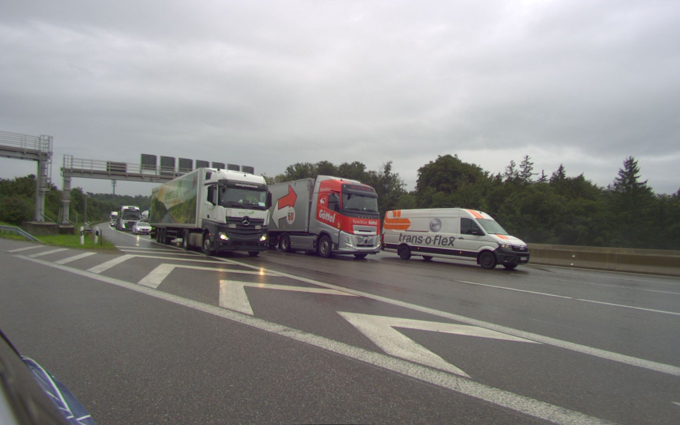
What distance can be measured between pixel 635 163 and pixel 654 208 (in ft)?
30.7

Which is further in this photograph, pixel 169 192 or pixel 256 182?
pixel 169 192

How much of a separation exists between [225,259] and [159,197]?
15.0m

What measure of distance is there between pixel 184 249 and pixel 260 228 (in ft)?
15.7

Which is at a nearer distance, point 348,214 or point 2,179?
point 348,214

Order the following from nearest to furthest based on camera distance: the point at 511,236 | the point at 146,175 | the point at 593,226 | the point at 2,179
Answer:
the point at 511,236
the point at 146,175
the point at 2,179
the point at 593,226

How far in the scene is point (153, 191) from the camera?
2704 centimetres

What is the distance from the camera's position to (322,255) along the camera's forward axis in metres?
16.7

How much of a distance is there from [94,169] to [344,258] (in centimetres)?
3213

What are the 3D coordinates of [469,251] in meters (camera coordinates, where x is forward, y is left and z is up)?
(15.02, -5.74, -1.66)

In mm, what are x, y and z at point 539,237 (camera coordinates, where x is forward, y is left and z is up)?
(75419, -43760, -5417)

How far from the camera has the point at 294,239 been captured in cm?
1872

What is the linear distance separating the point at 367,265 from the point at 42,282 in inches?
348

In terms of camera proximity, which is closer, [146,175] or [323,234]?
[323,234]

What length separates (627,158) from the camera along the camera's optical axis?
2841 inches

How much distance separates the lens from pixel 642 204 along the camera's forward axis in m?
70.0

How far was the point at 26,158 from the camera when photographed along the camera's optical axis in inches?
1066

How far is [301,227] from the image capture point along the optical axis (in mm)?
18196

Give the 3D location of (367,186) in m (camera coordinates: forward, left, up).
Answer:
(17.40, -1.62, 1.17)

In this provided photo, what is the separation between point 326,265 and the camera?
39.2ft

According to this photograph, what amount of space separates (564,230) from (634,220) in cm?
1220

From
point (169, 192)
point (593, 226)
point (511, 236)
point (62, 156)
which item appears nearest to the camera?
point (511, 236)

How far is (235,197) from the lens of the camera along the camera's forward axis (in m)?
17.5
